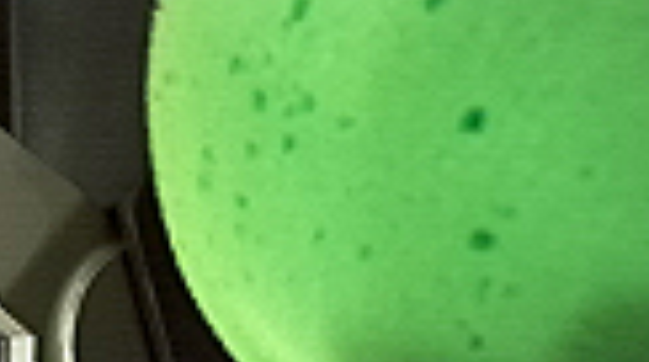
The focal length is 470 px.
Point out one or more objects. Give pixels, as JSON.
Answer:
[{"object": "bright green sponge", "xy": [470, 162]}]

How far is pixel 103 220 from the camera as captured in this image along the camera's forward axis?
24.4cm

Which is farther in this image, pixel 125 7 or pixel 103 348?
pixel 125 7

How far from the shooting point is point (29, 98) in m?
0.38

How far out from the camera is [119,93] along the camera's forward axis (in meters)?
0.33

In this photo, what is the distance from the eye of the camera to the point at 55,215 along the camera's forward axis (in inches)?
8.95

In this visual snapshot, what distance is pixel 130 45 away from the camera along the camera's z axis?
333 mm

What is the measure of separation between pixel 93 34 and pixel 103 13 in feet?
0.06

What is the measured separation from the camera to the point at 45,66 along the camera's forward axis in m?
0.37

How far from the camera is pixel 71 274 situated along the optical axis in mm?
225

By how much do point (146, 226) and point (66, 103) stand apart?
175 millimetres

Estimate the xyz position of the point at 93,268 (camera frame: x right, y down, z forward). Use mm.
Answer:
(-116, 44, 230)

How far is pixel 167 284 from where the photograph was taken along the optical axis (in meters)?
0.24

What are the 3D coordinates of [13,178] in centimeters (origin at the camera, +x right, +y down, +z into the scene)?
(-14.9, -0.1, 21.9)

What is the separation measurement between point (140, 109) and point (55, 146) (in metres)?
0.09

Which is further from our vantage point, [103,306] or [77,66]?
[77,66]

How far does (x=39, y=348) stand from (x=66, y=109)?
0.679 ft
